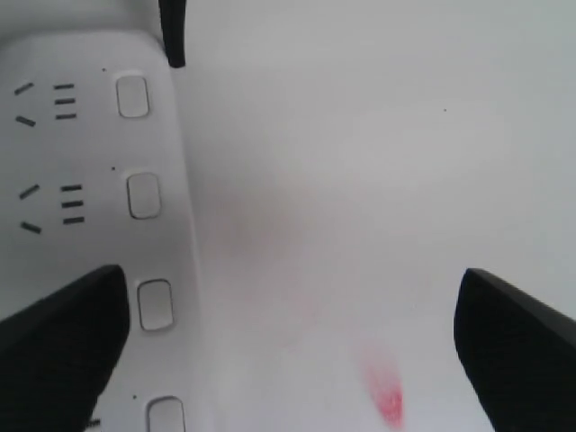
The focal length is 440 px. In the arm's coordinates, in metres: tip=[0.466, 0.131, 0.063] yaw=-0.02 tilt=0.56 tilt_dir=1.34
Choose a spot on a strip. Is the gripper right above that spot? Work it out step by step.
Strip: at (34, 188)
Going straight down, the gripper lands at: (262, 305)
Gap right in the image: about -0.089 m
Gap up in the image: about 0.043 m
Image right, in the arm's axes = (cos(yaw), sin(yaw)) = (cos(-0.02), sin(-0.02)) = (1.000, -0.020)
Image up, in the arm's axes = (-sin(yaw), cos(yaw)) = (0.020, 1.000)
Move = gap right * image right + gap up * image up = -0.089 * (1.000, -0.020) + 0.043 * (0.020, 1.000) = (-0.088, 0.045) m
New position = tip + move = (0.466, 0.131) + (-0.088, 0.045) = (0.378, 0.176) m
Distance to move = sqrt((-0.088)^2 + 0.045^2) = 0.099 m
Lined up (within 0.02 m)? 0.099 >= 0.02, so no
